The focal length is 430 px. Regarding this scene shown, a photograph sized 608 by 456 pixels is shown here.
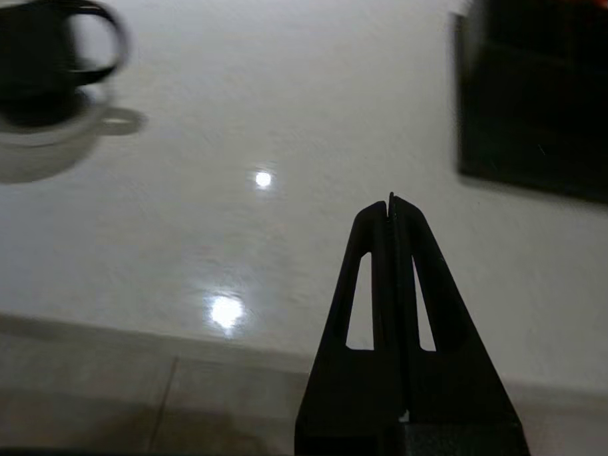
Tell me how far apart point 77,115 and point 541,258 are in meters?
0.38

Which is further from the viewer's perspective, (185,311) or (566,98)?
(566,98)

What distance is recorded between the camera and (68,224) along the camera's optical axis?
1.006 feet

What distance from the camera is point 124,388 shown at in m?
0.25

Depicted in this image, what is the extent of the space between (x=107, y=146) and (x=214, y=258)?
138mm

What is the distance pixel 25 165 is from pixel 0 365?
0.15 metres

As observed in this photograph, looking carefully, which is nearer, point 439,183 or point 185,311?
point 185,311

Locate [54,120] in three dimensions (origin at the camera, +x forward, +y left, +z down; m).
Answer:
(0.342, 0.187, -0.081)

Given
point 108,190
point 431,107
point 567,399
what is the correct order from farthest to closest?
point 431,107, point 108,190, point 567,399

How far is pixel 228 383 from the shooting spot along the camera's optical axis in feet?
0.83

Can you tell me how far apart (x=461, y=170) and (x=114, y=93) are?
31.0cm

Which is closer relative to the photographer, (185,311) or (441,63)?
(185,311)

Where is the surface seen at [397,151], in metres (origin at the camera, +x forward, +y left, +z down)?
(0.371, -0.083, -0.068)

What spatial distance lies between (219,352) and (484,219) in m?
0.22

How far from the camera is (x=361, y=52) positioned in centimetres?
46.1

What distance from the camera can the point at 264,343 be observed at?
0.26 metres

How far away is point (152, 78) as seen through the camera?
408 millimetres

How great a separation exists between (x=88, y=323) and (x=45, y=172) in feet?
0.43

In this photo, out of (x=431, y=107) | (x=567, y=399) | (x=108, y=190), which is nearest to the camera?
(x=567, y=399)

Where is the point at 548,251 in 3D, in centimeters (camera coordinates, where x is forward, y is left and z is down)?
(31.3, -19.2, 1.8)

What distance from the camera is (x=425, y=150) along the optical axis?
37.3cm

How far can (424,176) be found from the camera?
0.35 metres

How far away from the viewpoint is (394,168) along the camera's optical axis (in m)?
0.36
